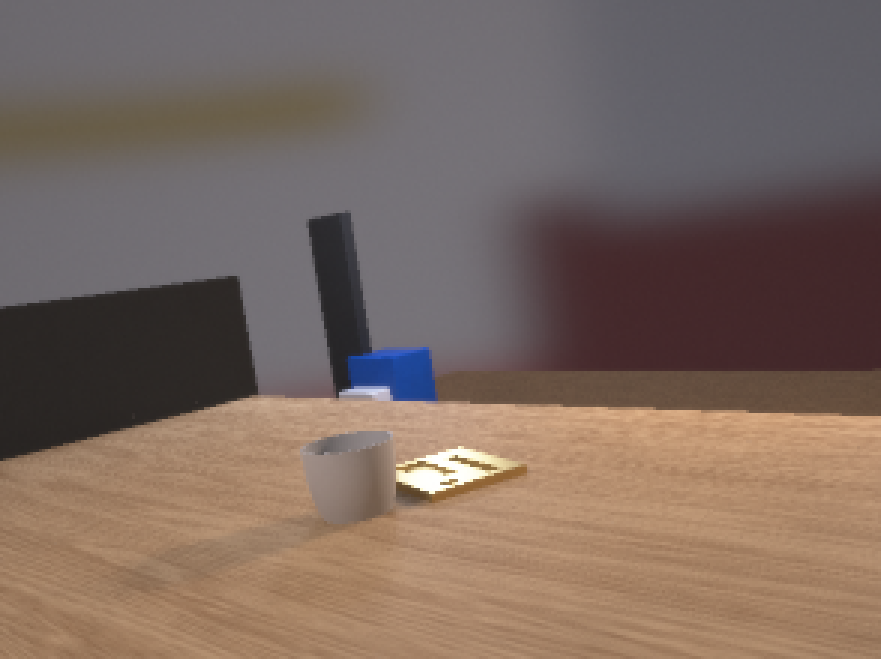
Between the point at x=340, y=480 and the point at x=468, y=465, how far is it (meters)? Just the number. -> 0.192
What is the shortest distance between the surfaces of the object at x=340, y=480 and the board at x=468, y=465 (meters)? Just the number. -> 0.020
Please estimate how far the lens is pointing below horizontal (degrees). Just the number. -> 5
